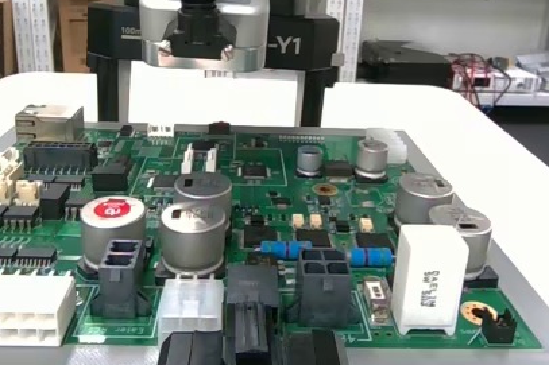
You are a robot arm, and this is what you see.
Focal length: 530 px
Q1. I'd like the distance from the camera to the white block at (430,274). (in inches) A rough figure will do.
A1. 5 inches

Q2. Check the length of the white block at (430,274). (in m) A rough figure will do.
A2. 0.03 metres

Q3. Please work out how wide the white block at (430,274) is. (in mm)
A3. 19 millimetres

